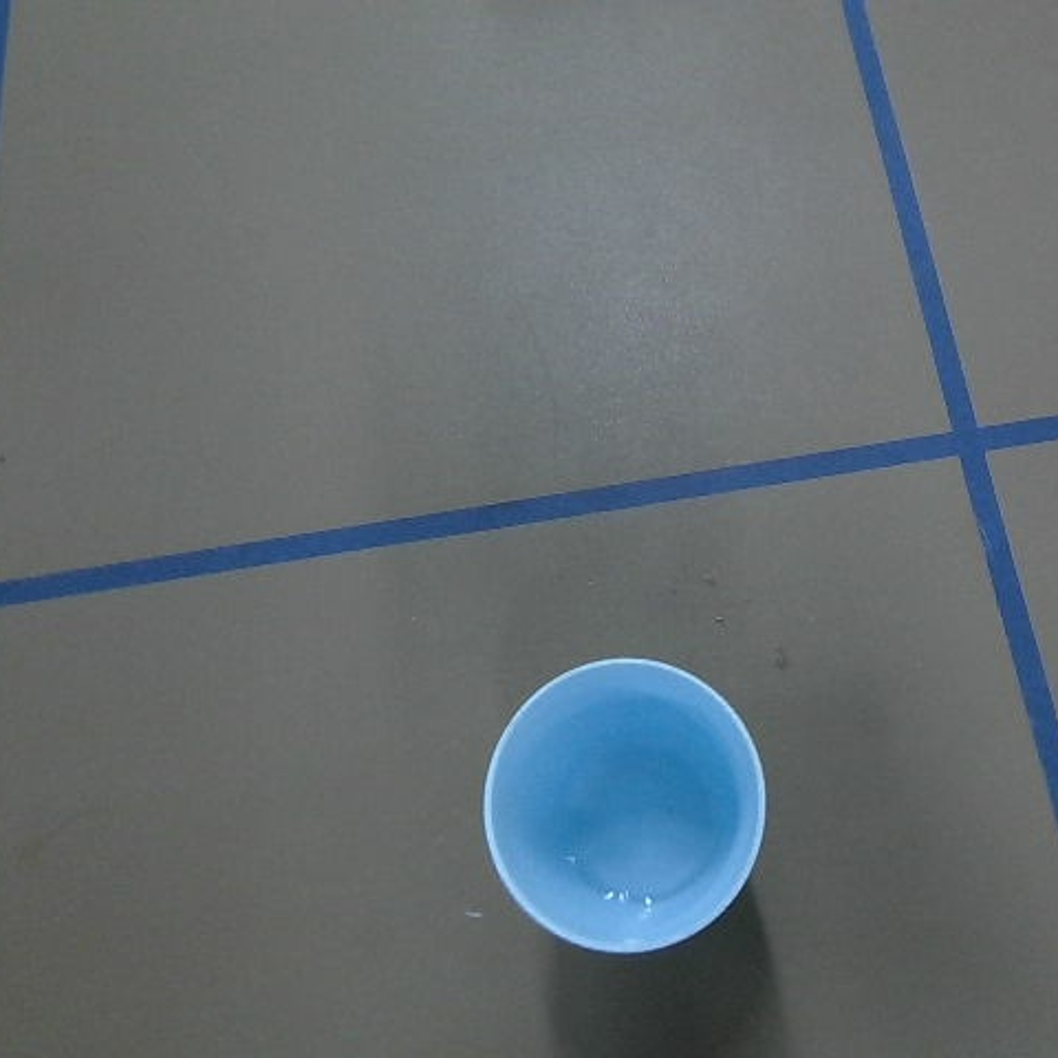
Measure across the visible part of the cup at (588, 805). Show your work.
Real size ≈ 7.4 cm
Endpoints: (483, 805), (763, 805)
Size in the image = 763 − 483 = 280 px
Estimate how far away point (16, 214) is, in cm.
43.5
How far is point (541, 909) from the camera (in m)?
0.263
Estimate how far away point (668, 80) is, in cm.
44.8
